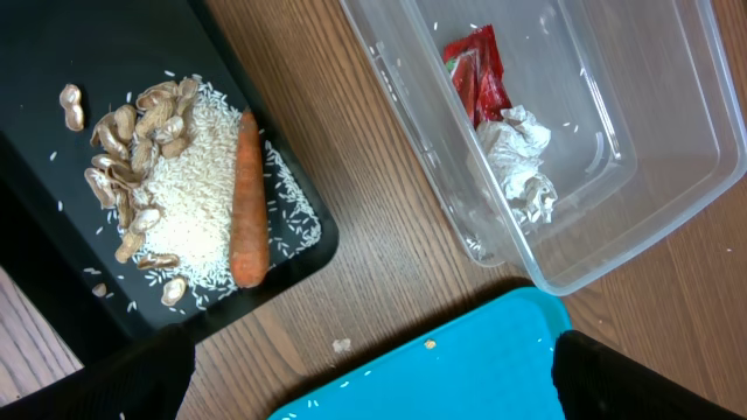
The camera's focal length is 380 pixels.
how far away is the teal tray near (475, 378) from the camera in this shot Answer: roughly 0.353 m
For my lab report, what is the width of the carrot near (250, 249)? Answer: roughly 0.021 m
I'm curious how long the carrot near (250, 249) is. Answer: roughly 0.124 m
